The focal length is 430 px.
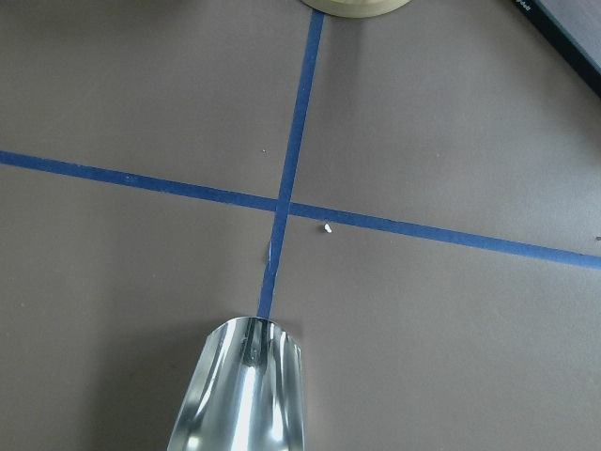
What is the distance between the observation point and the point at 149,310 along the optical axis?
1.107 ft

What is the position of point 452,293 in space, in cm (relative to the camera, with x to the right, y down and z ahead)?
(12.0, 5.6, 34.7)

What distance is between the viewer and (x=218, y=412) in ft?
1.025

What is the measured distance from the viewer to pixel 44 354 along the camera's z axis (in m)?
0.334

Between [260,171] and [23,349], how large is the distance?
228 millimetres

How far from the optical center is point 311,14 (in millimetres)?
344

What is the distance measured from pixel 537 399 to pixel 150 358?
310 mm

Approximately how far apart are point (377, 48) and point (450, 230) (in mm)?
156

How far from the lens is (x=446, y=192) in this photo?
0.347 meters

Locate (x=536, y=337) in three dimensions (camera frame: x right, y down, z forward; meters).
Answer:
(0.189, 0.092, 0.349)

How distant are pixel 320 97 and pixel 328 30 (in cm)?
5.3

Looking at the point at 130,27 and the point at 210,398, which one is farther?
the point at 130,27

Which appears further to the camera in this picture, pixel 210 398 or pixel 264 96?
pixel 264 96

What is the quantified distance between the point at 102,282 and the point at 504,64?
0.362 m

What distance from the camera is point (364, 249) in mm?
344

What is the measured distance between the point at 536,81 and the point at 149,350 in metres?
0.375

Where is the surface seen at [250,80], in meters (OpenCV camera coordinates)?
(-0.040, -0.113, 0.342)

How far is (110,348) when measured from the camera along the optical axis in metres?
0.336

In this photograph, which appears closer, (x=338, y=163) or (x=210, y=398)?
(x=210, y=398)

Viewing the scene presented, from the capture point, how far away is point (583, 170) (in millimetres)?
352

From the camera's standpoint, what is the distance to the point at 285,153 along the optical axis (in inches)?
13.48
